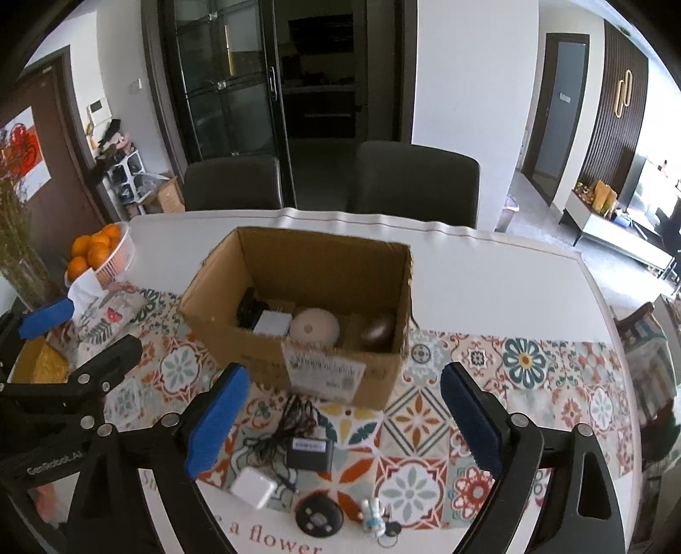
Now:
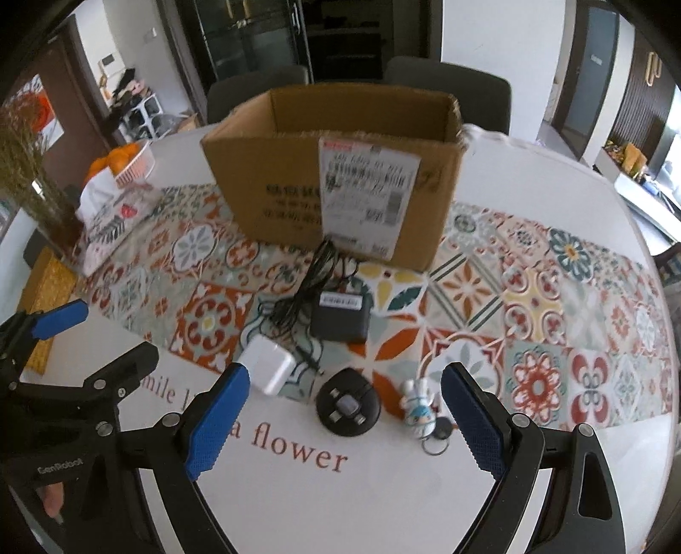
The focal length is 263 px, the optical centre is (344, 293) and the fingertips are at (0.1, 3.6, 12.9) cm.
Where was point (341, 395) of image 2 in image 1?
[313, 513]
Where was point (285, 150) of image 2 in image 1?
[253, 343]
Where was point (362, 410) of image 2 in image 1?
[329, 522]
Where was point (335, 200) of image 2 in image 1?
[299, 372]
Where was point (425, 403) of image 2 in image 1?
[377, 515]
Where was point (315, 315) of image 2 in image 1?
[290, 452]
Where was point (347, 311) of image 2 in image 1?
[315, 453]
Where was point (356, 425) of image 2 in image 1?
[325, 532]
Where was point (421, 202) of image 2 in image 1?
[370, 383]
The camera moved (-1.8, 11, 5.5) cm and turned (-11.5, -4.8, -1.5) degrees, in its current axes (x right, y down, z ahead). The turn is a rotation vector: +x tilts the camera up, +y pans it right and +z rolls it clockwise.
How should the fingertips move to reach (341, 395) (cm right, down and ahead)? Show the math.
In image 1: (313, 513)
Lens distortion: too large to triangulate
Estimated depth ~ 20.2 cm
Right of the camera ~ -0.2 cm
Down from the camera ~ 8.3 cm
From the fingertips = (right, down, depth) - fingertips = (-0.2, 8.3, 20.2) - (0.1, 3.6, 12.9) = (-0.3, 4.7, 7.3) cm
Would closing now pinch that exact spot? no
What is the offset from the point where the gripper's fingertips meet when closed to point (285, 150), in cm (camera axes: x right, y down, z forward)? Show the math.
In image 1: (253, 343)
Lens distortion: too large to triangulate
Estimated depth ~ 18.5 cm
Right of the camera ~ -4.7 cm
Down from the camera ~ -11.4 cm
From the fingertips = (right, down, depth) - fingertips = (-4.7, -11.4, 18.5) - (0.1, 3.6, 12.9) = (-4.8, -15.0, 5.6) cm
Would closing now pinch that exact spot? no
